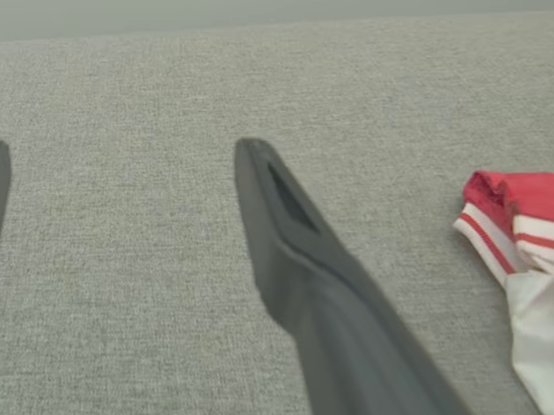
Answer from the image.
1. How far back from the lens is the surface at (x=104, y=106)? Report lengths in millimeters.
329 mm
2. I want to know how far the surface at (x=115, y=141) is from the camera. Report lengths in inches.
12.0 in
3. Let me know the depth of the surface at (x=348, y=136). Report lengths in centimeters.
32.1 cm
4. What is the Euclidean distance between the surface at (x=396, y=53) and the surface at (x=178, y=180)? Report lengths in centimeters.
19.5 cm
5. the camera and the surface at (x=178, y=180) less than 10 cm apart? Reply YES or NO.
NO
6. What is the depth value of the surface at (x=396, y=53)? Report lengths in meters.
0.403 m
